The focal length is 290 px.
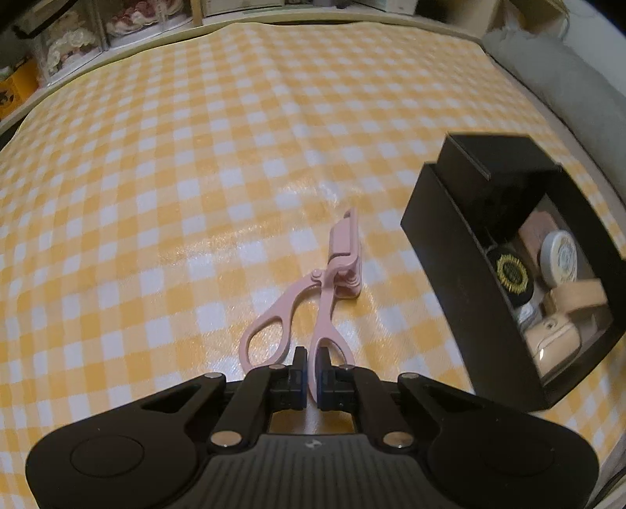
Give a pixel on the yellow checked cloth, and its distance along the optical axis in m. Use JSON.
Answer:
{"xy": [195, 156], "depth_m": 0.234}

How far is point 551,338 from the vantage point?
5.79 inches

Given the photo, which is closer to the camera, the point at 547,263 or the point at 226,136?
the point at 547,263

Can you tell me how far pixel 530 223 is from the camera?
224 millimetres

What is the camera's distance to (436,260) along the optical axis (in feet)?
0.637

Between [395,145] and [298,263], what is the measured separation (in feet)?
0.560

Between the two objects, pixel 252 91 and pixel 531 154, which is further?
pixel 252 91

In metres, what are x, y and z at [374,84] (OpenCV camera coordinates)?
(0.080, -0.264, 0.311)

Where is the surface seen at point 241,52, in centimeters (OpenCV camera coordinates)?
(-10.2, -33.2, 30.7)

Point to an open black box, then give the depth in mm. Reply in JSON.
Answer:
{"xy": [442, 275], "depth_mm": 191}

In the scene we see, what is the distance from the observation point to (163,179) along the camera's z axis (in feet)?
0.726

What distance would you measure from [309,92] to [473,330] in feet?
0.995

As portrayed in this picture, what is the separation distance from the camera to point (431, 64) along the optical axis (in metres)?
0.355

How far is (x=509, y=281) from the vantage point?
0.571ft

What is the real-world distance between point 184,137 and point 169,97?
9.6cm

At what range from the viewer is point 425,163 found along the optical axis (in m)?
0.174

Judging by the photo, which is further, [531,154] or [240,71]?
[240,71]

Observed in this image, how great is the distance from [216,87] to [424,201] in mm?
282

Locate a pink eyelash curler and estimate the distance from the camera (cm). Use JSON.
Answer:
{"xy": [332, 275], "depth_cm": 17.1}

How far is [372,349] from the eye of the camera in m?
0.183
